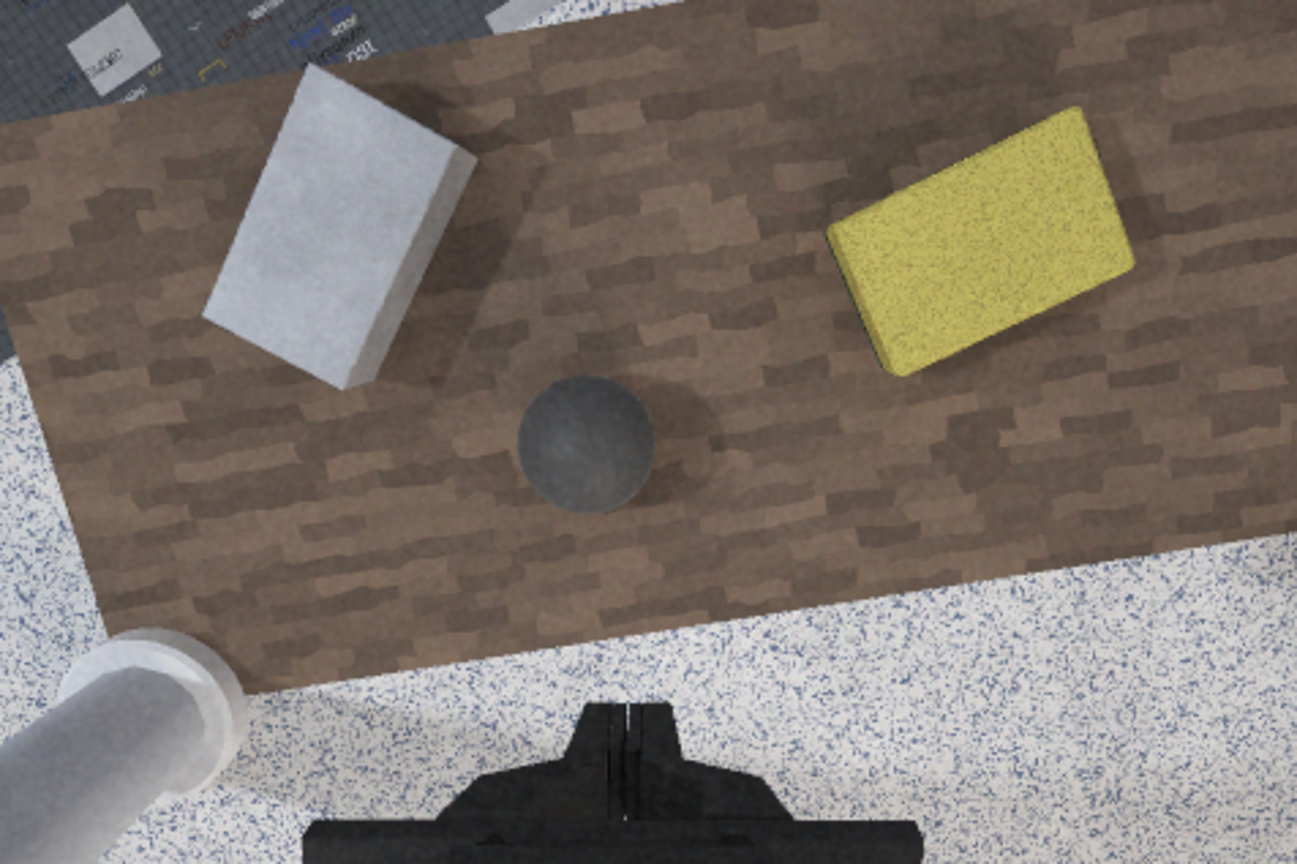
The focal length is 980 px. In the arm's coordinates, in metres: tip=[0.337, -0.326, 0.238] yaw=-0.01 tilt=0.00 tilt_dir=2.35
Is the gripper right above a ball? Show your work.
Ball: at (587, 445)
Spot straight below the gripper: (655, 459)
Offset right in the picture ≈ -0.028 m
Offset up in the picture ≈ 0.018 m
Picture right, in the arm's axes = (cos(yaw), sin(yaw)) = (cos(-0.01), sin(-0.01)) = (1.000, -0.010)
Picture up, in the arm's axes = (-sin(yaw), cos(yaw)) = (0.010, 1.000)
Move = offset right × picture right + offset up × picture up = -0.028 × (1.000, -0.010) + 0.018 × (0.010, 1.000) = (-0.028, 0.018) m
Goal = tip + move = (0.337, -0.326) + (-0.028, 0.018) = (0.309, -0.308) m
Distance to move = √((-0.028)² + 0.018²) = 0.033 m
Lined up (within 0.02 m)? 0.033 ≥ 0.02, so no
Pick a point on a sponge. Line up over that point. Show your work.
Sponge: at (982, 243)
Spot straight below the gripper: (655, 459)
Offset right in the picture ≈ 0.143 m
Offset up in the picture ≈ 0.101 m
Picture right, in the arm's axes = (cos(yaw), sin(yaw)) = (cos(-0.01), sin(-0.01)) = (1.000, -0.010)
Picture up, in the arm's axes = (-sin(yaw), cos(yaw)) = (0.010, 1.000)
Move = offset right × picture right + offset up × picture up = 0.143 × (1.000, -0.010) + 0.101 × (0.010, 1.000) = (0.144, 0.100) m
Goal = tip + move = (0.337, -0.326) + (0.144, 0.100) = (0.481, -0.226) m
Distance to move = √(0.144² + 0.100²) = 0.175 m
Lined up already (within 0.02 m)? 0.175 ≥ 0.02, so no
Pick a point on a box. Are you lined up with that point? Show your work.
Box: at (339, 233)
Spot straight below the gripper: (655, 459)
Offset right in the picture ≈ -0.132 m
Offset up in the picture ≈ 0.105 m
Picture right, in the arm's axes = (cos(yaw), sin(yaw)) = (cos(-0.01), sin(-0.01)) = (1.000, -0.010)
Picture up, in the arm's axes = (-sin(yaw), cos(yaw)) = (0.010, 1.000)
Move = offset right × picture right + offset up × picture up = -0.132 × (1.000, -0.010) + 0.105 × (0.010, 1.000) = (-0.131, 0.106) m
Goal = tip + move = (0.337, -0.326) + (-0.131, 0.106) = (0.206, -0.220) m
Distance to move = √((-0.131)² + 0.106²) = 0.169 m
Lined up (within 0.02 m)? 0.169 ≥ 0.02, so no
